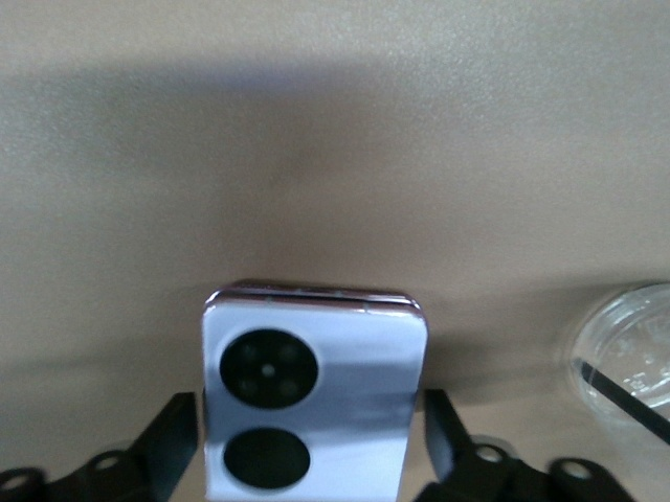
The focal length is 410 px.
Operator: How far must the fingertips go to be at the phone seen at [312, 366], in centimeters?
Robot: 4.3 cm, roughly.
